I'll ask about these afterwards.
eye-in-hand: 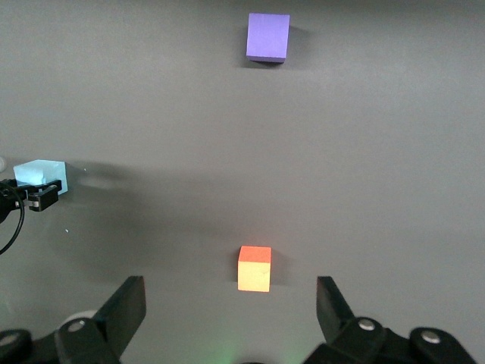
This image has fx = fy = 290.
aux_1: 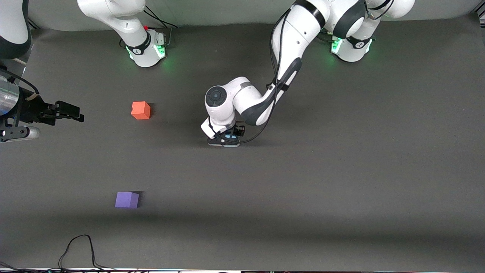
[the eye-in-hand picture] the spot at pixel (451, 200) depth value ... 53.2 cm.
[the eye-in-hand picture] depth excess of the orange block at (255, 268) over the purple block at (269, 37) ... 10.8 cm.
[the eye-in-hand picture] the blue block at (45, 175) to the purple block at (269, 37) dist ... 46.8 cm.
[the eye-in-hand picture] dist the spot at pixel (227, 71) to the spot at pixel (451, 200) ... 46.8 cm.
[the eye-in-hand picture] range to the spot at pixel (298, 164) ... 54.2 cm.
